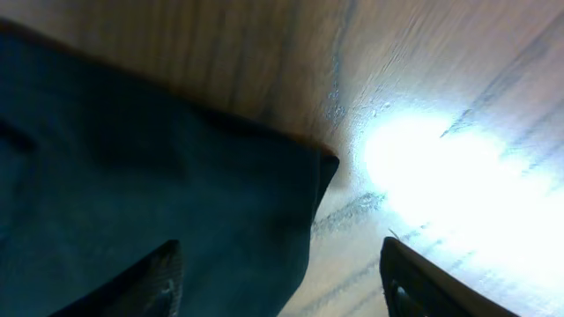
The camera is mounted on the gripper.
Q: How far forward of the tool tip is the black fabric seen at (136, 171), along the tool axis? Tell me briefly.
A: About 29 mm.
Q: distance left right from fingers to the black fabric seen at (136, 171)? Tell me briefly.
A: Around 57 mm to the left.
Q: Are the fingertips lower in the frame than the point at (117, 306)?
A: No.
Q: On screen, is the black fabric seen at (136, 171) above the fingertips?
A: Yes.
